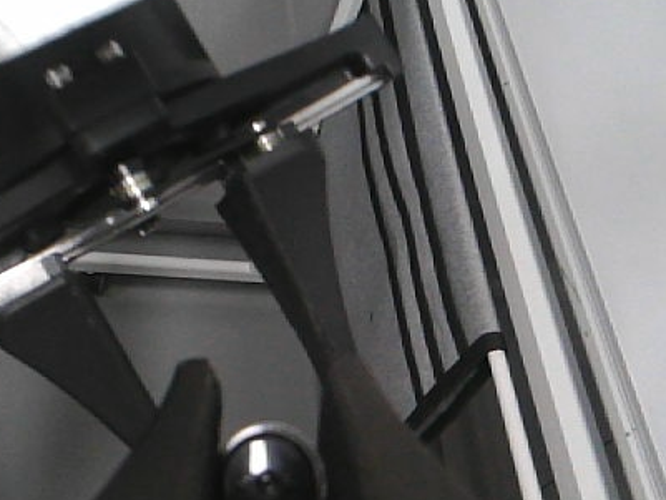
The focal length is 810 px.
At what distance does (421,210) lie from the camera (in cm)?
59.2

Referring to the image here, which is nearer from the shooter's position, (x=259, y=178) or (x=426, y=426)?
(x=259, y=178)

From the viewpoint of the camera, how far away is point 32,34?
10.7cm

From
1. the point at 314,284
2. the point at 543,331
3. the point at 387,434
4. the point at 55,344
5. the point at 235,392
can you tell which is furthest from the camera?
the point at 235,392

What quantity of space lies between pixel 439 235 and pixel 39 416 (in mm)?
758

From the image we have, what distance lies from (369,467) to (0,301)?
115mm

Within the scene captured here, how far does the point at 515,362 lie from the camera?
478 millimetres

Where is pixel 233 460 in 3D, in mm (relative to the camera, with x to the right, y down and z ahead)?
(-12, 25, 96)

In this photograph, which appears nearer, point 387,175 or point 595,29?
point 595,29

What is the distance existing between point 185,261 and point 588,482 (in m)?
0.897

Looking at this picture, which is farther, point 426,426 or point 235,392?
point 235,392

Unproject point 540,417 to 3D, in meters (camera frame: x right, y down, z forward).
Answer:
(0.104, 0.084, 0.429)

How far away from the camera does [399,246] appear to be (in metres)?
0.625

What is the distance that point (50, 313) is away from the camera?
17.7cm

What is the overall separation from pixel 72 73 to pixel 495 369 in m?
0.367

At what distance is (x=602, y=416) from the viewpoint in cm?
39.4

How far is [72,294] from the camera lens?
0.180 meters

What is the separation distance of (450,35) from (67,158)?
438mm

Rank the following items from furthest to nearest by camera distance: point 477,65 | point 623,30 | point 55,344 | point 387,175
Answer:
point 387,175 > point 477,65 > point 623,30 > point 55,344

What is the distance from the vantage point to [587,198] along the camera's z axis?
1.352 feet

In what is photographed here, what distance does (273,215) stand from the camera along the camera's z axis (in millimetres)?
197

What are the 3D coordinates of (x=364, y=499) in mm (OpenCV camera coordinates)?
(3, 24, 80)

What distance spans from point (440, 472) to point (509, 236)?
15.72 inches
